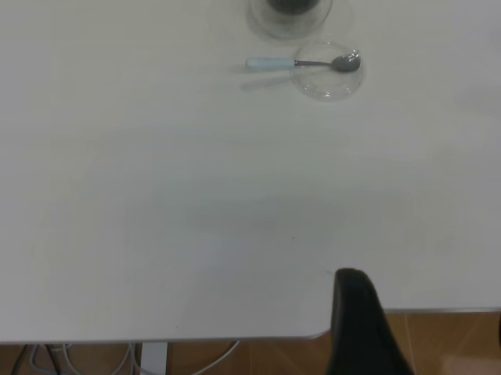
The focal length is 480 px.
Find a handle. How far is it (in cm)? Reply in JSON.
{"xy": [253, 62], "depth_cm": 57.7}
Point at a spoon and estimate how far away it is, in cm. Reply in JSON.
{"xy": [347, 62], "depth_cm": 58.0}
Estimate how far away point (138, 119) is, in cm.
54.0
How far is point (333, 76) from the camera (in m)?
0.574
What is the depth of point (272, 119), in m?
0.546
